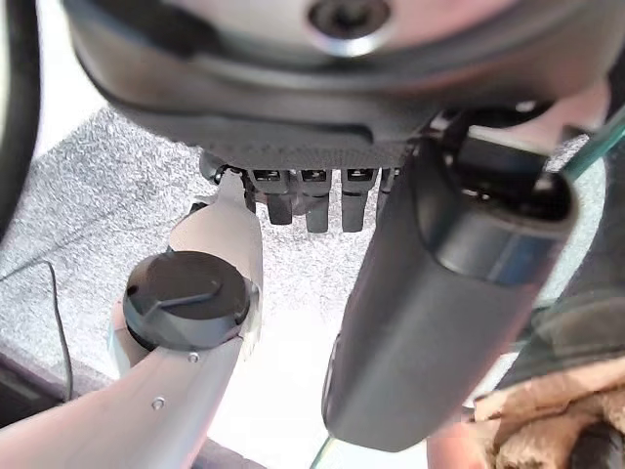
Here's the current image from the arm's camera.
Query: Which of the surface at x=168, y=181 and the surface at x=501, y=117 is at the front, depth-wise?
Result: The surface at x=501, y=117 is in front.
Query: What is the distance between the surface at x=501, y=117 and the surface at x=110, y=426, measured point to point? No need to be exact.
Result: I'd say 19 centimeters.
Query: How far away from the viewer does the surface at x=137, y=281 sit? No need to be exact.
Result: The depth is 20 centimeters.
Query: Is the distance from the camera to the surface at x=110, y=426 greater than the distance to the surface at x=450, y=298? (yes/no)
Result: yes
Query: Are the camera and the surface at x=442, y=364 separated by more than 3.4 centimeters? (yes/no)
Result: yes
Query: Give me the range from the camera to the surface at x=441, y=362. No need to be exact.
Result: Around 7 centimeters.
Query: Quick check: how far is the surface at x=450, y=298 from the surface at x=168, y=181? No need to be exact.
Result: Just about 61 centimeters.
